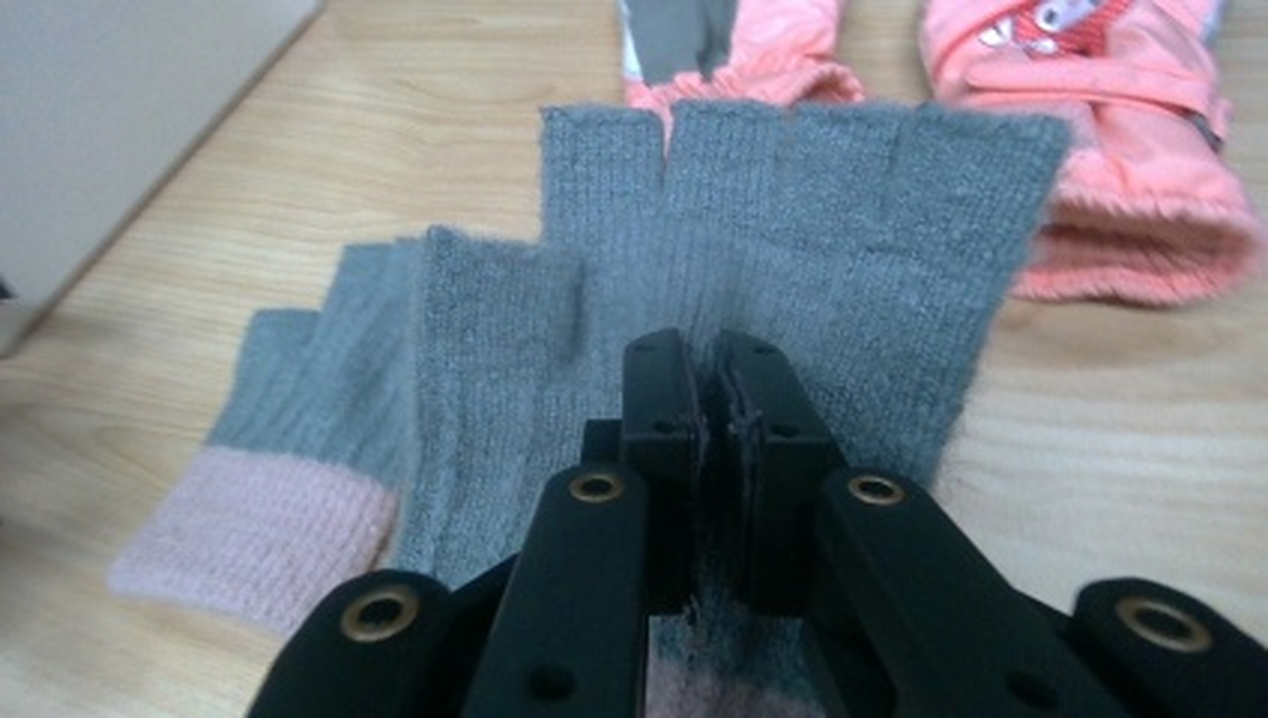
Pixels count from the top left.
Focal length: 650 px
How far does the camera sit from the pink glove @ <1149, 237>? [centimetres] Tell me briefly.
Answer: Roughly 19.0 cm from the viewpoint.
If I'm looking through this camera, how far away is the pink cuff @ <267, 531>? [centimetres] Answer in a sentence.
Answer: I'd estimate 21.2 cm.
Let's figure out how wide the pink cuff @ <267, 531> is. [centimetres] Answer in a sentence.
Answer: I'd put it at 5.1 cm.
